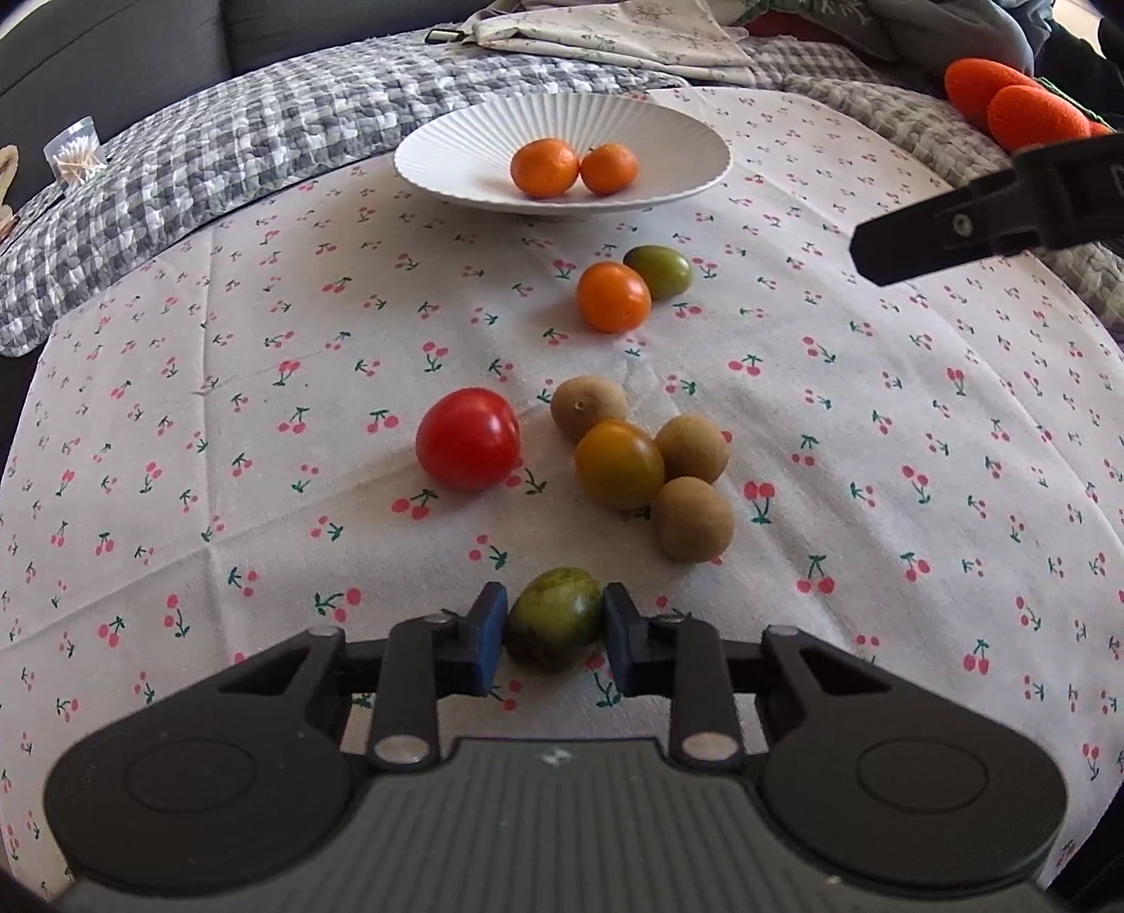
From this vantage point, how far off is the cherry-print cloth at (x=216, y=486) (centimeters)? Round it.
19cm
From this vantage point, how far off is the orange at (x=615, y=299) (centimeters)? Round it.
22cm
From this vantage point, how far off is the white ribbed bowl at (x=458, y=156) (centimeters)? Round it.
31cm
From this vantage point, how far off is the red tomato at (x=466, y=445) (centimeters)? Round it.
17cm
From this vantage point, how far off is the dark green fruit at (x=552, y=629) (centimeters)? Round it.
14cm
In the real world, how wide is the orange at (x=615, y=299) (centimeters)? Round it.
3cm
